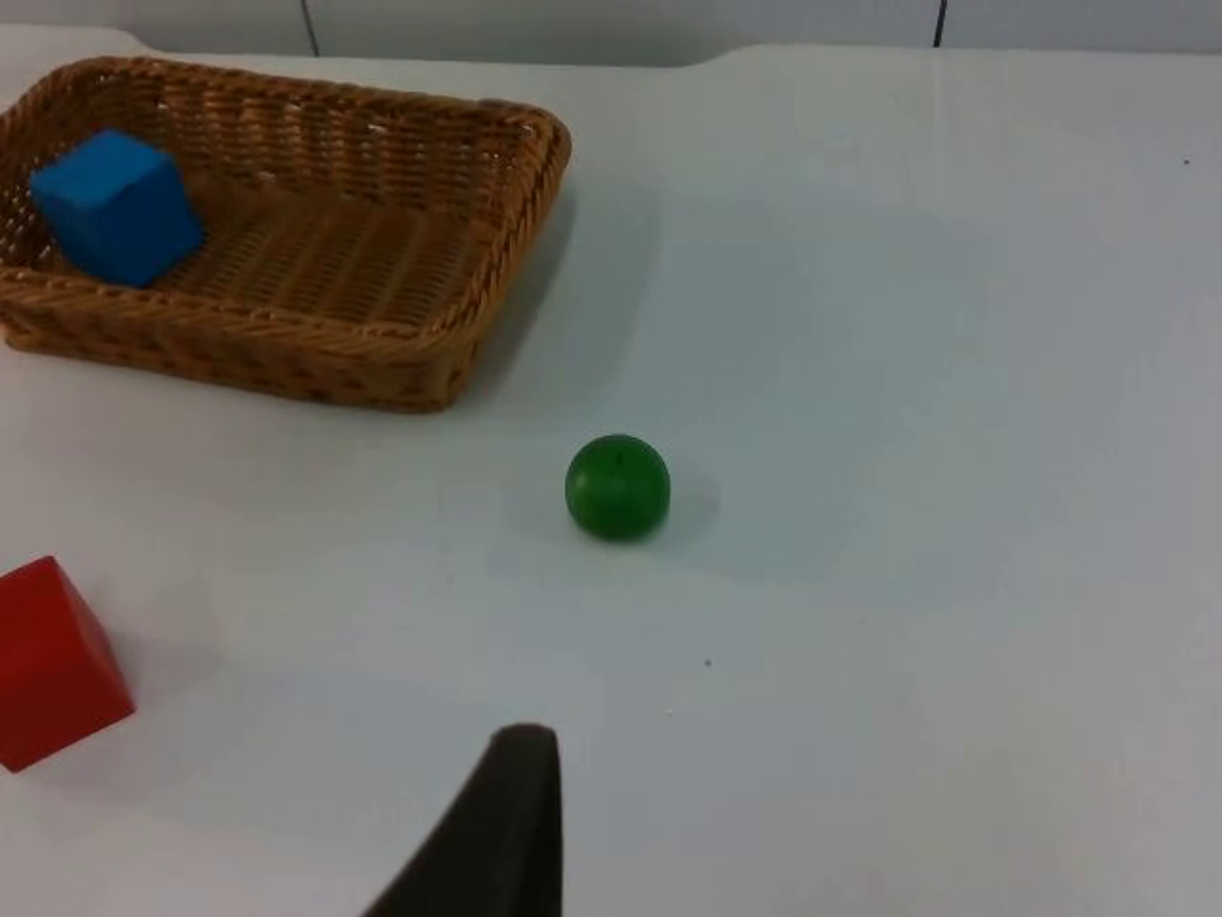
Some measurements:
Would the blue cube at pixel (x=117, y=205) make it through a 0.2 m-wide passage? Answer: Yep
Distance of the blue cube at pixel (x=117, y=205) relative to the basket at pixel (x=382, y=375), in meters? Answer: 0.163 m or so.
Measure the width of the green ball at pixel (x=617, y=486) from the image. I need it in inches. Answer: My estimate is 1.7 in.
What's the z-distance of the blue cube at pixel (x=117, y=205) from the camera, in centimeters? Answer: Approximately 55.0 cm.
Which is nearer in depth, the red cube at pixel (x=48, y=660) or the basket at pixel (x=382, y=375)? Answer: The red cube, I think.
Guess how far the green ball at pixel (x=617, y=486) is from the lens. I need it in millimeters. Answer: 456 mm from the camera.
